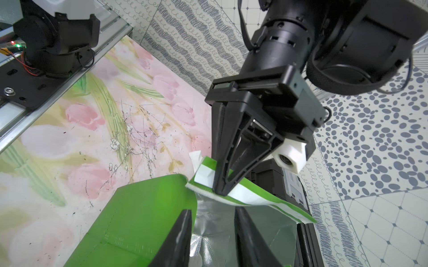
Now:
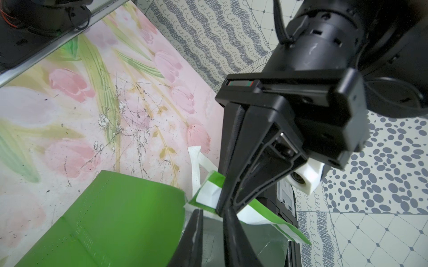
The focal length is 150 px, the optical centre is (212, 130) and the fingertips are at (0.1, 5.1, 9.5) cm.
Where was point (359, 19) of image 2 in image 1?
[308, 23]
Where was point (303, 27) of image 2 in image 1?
[264, 35]
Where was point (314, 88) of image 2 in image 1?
[271, 82]
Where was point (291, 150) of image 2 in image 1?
[267, 133]
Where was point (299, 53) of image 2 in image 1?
[263, 55]
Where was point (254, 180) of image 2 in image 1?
[243, 162]
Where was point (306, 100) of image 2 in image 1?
[268, 91]
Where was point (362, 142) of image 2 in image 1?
[318, 118]
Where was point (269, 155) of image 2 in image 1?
[252, 141]
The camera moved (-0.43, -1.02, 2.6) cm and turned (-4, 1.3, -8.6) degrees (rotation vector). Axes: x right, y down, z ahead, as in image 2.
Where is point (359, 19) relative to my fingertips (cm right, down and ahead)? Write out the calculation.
In image 1: (308, 23)
Lens distortion: small
Corrected for the turn = (308, 23) rotated by (4, -1.3, 8.6) degrees = (324, 25)
Disparity in x = 324 - 359 = -35 px
Pixels from centre = 324 - 212 = 112 px
Depth = (focal length * move right - pixels from centre * move ahead) / disparity = (150 * (-0.43) - 112 * 2.6) / (-35) = (-64.5 - 291.2) / (-35) = -355.7 / (-35) = 10.2 cm
Right of the camera: about 10.1 cm
Down from the camera: about -7.0 cm
Offset = (right, down, depth) - fingertips = (10.1, -7.0, 10.2) - (0.1, 5.1, 9.5) = (10.0, -12.1, 0.7) cm
Between the fingers? no
